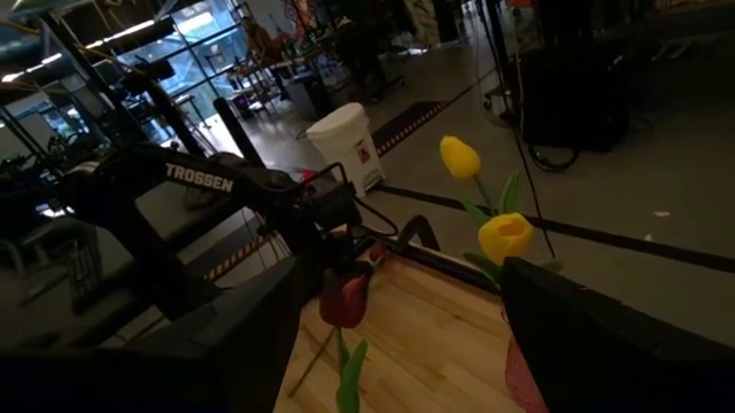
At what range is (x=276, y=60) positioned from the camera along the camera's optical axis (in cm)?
510.7

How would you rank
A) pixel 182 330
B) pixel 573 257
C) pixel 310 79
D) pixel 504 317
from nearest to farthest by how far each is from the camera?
pixel 182 330 < pixel 504 317 < pixel 573 257 < pixel 310 79

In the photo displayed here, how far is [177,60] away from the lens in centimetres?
478.8

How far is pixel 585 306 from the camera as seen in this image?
0.238ft

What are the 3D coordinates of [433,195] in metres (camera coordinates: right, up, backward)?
(0.430, 0.086, -2.547)

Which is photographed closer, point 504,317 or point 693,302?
point 504,317

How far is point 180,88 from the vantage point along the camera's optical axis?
488.4 centimetres

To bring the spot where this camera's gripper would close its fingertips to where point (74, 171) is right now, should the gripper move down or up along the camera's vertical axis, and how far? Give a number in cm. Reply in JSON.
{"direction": "up", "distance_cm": 6.7}

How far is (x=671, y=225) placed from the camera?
1.619 metres

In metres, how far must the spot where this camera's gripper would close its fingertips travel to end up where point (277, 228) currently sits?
0.489

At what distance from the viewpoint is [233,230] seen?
3.250 m

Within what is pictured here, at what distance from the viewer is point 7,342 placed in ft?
3.067

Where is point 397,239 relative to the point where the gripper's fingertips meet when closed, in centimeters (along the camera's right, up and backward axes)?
(4.5, -4.5, -65.6)

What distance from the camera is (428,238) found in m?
0.768

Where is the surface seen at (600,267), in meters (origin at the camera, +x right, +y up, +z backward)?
(0.983, -0.256, -1.583)

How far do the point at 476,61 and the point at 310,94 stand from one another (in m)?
2.152

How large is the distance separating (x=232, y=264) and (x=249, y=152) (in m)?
1.191

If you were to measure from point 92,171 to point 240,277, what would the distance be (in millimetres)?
2225

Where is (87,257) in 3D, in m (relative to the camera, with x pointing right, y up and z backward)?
(-0.830, -0.145, -1.081)

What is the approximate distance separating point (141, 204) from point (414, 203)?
1.695 m

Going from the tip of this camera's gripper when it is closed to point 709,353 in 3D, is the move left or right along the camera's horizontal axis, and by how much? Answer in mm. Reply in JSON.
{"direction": "right", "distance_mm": 39}

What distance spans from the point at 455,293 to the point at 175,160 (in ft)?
1.566

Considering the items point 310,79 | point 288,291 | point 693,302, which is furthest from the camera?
point 310,79

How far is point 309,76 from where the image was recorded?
4871 millimetres

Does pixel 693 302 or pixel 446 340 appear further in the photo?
pixel 693 302

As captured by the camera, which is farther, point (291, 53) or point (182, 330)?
point (291, 53)

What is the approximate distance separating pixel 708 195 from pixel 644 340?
219.8 centimetres
